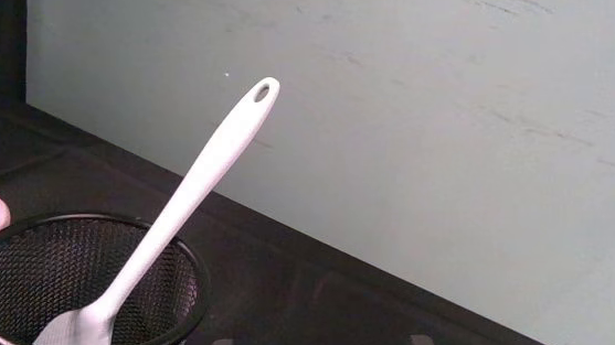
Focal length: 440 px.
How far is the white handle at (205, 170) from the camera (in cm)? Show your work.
Real size ≈ 13.5 cm
Opposite edges: (97, 309), (276, 80)
Size in the image = √((276 - 97)² + (309 - 80)²) = 291 px
Depth = focal length × real size / size in the image = 440 × 13.5 / 291 = 20.4 cm
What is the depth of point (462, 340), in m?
0.371
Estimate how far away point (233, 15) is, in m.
0.700
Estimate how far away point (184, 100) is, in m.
0.781
